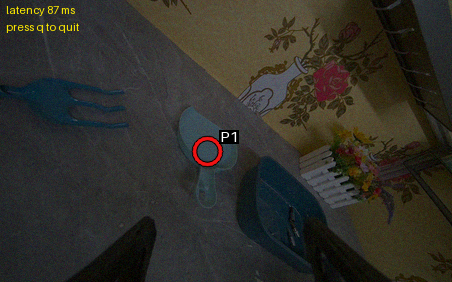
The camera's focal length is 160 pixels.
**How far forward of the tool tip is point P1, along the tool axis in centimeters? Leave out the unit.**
22.7

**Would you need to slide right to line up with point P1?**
no

